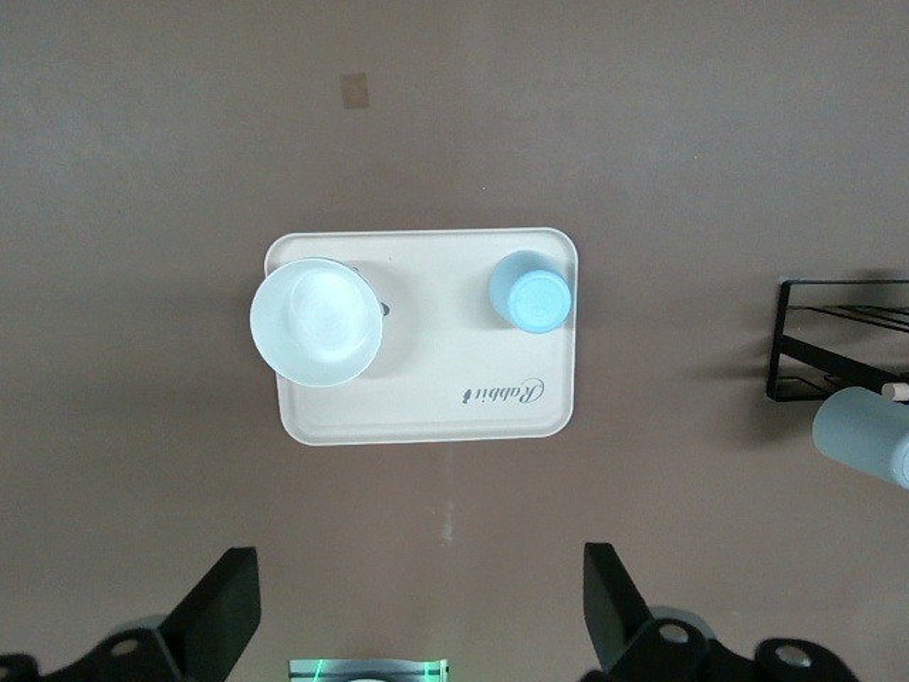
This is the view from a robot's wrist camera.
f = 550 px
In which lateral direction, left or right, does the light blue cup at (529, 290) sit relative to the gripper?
Right.
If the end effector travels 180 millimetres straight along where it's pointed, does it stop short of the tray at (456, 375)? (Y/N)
Y.
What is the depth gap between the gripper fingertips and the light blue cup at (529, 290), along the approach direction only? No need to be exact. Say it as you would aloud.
Three hundred six millimetres.
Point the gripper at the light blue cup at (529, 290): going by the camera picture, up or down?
Up.
